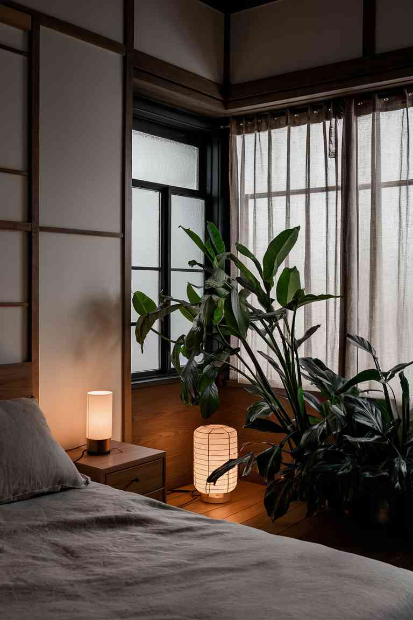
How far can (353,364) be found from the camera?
356 centimetres

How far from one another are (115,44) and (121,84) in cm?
20

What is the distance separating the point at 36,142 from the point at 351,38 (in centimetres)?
188

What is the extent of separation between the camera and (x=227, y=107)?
4027 mm

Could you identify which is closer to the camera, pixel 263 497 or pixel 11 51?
pixel 11 51

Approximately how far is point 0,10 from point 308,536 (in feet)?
9.18

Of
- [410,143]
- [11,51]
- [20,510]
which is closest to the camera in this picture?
[20,510]

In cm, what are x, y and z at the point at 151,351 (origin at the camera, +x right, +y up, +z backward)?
(-34, -26, -384)

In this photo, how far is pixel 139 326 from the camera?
3.19m

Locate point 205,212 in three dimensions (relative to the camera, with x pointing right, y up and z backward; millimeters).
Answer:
(-5, 664, -4219)

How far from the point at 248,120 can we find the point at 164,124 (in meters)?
0.55

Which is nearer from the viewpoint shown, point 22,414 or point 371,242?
point 22,414

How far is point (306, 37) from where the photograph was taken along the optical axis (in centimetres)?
368

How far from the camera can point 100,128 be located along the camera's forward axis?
3.27 meters

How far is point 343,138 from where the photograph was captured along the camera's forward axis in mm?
3561

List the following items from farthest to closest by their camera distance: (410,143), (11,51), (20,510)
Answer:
(410,143)
(11,51)
(20,510)

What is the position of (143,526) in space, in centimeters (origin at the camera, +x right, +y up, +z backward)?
(-21, -71, -202)

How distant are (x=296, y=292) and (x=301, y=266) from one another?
2.30ft

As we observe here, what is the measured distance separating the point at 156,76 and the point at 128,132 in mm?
432

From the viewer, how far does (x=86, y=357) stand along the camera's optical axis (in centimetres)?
321

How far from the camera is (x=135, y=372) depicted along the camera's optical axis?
12.3ft

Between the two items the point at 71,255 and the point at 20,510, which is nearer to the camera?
the point at 20,510

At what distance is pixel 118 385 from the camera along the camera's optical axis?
133 inches
